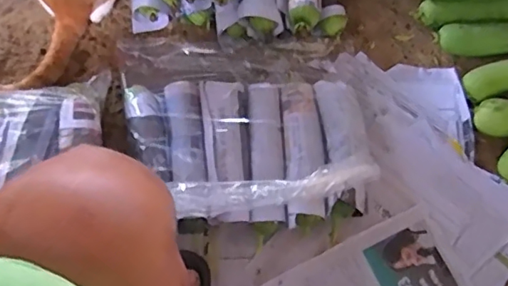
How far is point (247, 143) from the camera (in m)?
0.732
